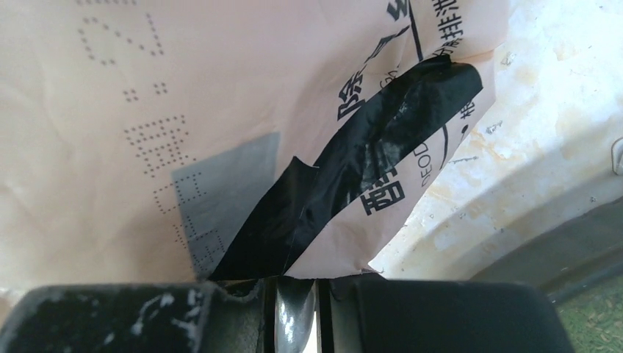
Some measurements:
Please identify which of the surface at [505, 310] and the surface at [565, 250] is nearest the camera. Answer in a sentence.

Of the two, the surface at [505, 310] and the surface at [565, 250], the one nearest the camera is the surface at [505, 310].

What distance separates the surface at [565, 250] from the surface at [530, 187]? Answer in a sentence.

Taking depth into account, the surface at [565, 250] and the surface at [530, 187] are 4.2cm apart.

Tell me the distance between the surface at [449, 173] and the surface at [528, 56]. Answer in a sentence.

The distance from the surface at [449, 173] to the surface at [528, 56] is 7.7cm.

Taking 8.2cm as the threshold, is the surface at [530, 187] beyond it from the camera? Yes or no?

yes

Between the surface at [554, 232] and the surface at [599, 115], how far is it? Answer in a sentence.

The segment joining the surface at [599, 115] and the surface at [554, 232] has a length of 7.3cm.

